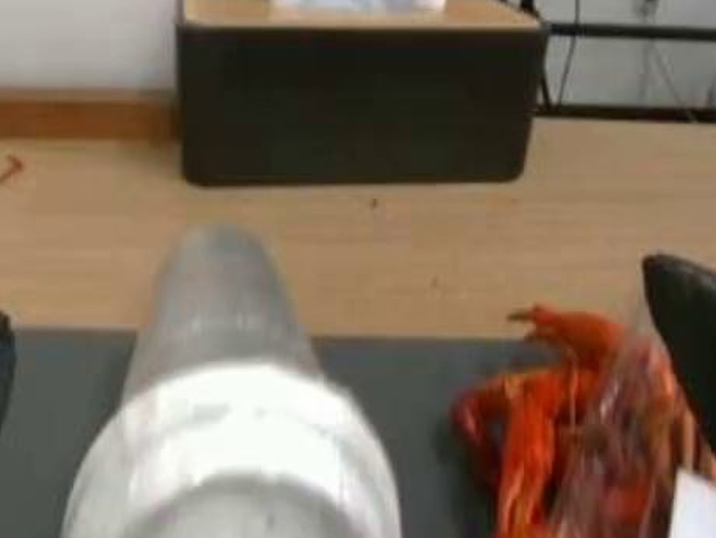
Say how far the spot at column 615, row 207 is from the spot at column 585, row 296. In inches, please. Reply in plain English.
The distance of the spot at column 615, row 207 from the spot at column 585, row 296 is about 4.0 inches.
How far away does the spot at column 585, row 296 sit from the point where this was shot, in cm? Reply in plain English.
The spot at column 585, row 296 appears at a camera distance of 42.2 centimetres.
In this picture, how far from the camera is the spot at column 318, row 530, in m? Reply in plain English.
From the viewpoint of this photo, the spot at column 318, row 530 is 0.178 metres away.
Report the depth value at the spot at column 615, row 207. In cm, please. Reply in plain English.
Relative to the camera, the spot at column 615, row 207 sits at a depth of 50.6 centimetres.
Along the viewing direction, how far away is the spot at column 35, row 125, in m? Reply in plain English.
The camera sees the spot at column 35, row 125 at a depth of 0.514 metres.
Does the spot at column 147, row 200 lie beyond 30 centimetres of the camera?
Yes
